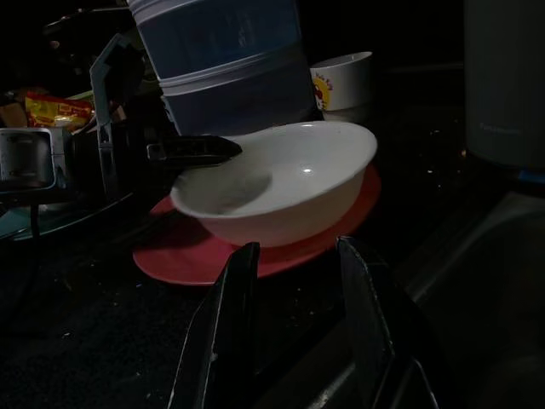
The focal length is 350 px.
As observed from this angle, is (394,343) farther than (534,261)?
No

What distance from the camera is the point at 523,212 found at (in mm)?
263

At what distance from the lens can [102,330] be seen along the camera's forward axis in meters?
0.233

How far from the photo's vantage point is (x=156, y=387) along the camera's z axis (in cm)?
18.5

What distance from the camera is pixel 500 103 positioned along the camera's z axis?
0.867ft

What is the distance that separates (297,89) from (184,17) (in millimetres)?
189

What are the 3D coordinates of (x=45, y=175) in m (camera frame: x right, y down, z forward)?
(-0.168, -0.015, 0.251)

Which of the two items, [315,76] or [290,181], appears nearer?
[290,181]

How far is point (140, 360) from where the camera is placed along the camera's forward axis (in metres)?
0.203

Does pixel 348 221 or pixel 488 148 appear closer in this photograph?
pixel 348 221

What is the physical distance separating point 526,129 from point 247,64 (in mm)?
336

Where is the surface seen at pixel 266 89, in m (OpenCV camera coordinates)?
(-0.009, -0.157, 0.500)

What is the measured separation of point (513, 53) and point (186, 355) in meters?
0.289

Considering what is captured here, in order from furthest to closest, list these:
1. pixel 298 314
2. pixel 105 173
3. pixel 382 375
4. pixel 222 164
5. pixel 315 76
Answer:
pixel 315 76 → pixel 222 164 → pixel 105 173 → pixel 298 314 → pixel 382 375

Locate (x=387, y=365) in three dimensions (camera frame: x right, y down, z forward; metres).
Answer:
(0.022, 0.032, 0.065)

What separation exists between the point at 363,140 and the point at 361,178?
61mm

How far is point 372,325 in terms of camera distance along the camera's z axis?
7.3cm

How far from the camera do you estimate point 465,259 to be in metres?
0.245

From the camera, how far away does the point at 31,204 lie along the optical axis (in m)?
0.260

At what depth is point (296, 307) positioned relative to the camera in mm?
206

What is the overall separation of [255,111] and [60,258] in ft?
1.051

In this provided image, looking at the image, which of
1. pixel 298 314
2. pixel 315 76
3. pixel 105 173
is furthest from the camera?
pixel 315 76

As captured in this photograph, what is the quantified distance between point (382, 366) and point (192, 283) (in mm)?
181
